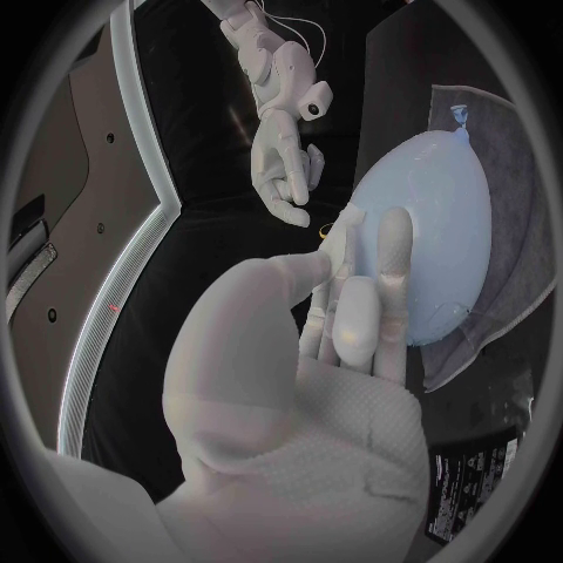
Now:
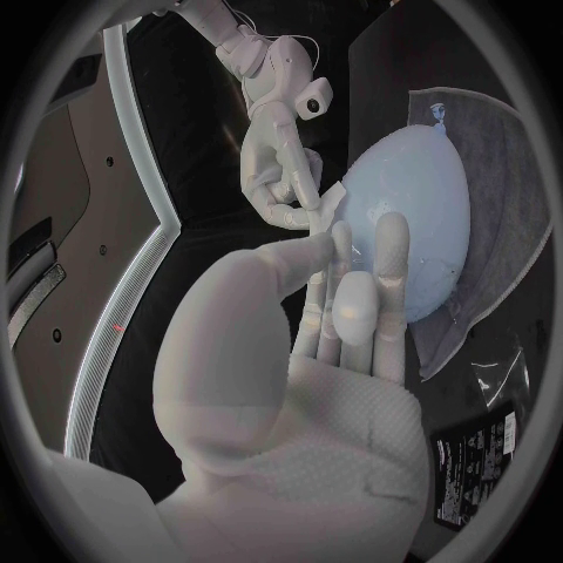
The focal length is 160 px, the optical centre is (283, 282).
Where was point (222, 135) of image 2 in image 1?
[228, 116]
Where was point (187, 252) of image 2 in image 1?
[186, 234]
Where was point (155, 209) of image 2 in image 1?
[155, 188]
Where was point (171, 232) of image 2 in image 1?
[171, 213]
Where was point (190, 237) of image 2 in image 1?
[190, 218]
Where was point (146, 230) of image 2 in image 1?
[145, 209]
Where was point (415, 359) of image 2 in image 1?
[420, 369]
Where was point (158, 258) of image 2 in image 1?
[157, 238]
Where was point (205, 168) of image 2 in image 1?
[209, 148]
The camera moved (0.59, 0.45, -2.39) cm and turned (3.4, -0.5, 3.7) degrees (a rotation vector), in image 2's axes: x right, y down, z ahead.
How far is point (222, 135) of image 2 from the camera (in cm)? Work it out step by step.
Same point in image 1: (228, 116)
Lens distortion: too large to triangulate
Estimated depth ≈ 88.2 cm
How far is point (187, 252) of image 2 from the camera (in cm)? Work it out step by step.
Same point in image 1: (186, 234)
Lens distortion: too large to triangulate
Estimated depth ≈ 120.7 cm
